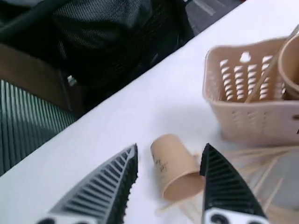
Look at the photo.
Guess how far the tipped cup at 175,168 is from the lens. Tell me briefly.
From where the picture was taken, the tipped cup at 175,168 is about 28.7 centimetres away.

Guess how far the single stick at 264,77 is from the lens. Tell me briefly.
From where the picture was taken, the single stick at 264,77 is about 24.3 centimetres away.

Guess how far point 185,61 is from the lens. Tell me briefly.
From where the picture was taken, point 185,61 is about 44.5 centimetres away.

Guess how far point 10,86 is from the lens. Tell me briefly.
From where the picture was taken, point 10,86 is about 92.8 centimetres away.

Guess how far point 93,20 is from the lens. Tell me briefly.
From where the picture was taken, point 93,20 is about 57.4 centimetres away.

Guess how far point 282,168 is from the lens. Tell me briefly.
From where the picture was taken, point 282,168 is about 30.0 centimetres away.

